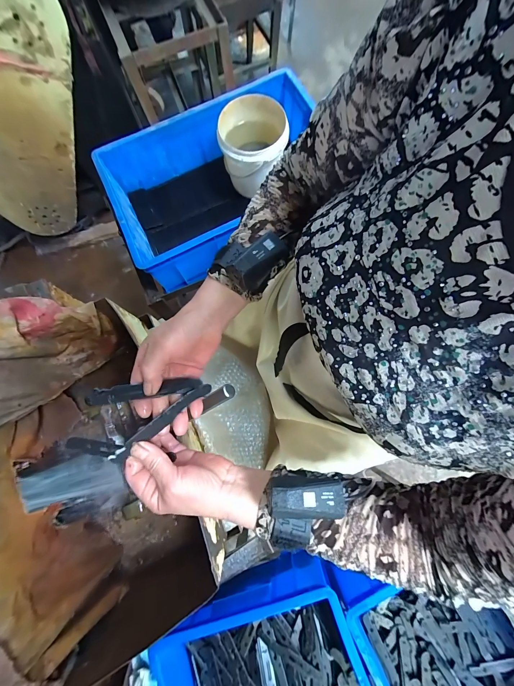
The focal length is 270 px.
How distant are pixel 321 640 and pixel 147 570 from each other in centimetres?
33.3

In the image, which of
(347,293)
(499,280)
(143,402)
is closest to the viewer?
(499,280)

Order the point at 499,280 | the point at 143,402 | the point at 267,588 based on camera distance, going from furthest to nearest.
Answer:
the point at 267,588 → the point at 143,402 → the point at 499,280

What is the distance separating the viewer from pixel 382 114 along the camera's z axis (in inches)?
7.25

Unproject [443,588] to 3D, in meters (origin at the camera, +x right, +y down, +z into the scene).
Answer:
(0.156, 0.204, 0.221)

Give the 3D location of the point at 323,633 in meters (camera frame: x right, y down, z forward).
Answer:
(0.115, 0.505, 0.461)

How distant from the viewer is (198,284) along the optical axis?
0.688 m

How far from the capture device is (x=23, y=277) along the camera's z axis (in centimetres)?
139.6

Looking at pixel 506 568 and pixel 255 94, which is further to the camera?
pixel 255 94

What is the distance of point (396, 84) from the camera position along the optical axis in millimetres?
168

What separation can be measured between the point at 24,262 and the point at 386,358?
1.826m

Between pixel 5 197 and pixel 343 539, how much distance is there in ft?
4.977

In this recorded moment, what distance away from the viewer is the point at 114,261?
1.464 meters

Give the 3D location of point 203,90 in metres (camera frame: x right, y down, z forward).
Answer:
(-0.343, -1.625, 1.713)

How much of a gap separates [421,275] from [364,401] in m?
0.102

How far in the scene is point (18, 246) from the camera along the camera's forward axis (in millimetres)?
1380

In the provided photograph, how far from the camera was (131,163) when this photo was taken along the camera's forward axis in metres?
0.678

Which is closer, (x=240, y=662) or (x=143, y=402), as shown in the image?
(x=143, y=402)

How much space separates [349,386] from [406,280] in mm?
91

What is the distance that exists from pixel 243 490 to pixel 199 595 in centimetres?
32.3

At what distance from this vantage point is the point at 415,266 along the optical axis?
175 millimetres

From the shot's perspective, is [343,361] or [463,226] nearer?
[463,226]

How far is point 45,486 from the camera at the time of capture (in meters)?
0.407
